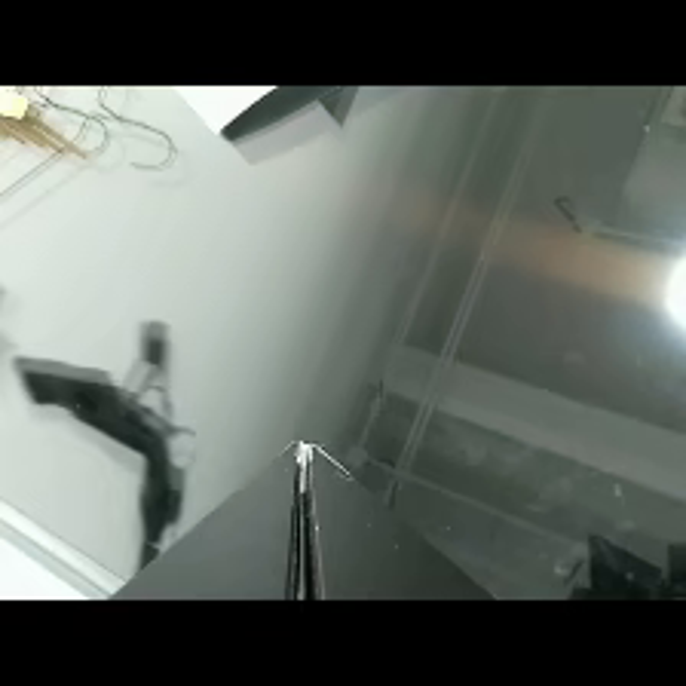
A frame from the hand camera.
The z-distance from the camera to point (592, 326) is 0.419 m.
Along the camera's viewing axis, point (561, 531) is 0.396 m out.
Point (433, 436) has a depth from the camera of 0.444 m.
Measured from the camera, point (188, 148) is 0.615 m away.
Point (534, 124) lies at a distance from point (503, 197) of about 0.055 m.
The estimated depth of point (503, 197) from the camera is 0.468 m.
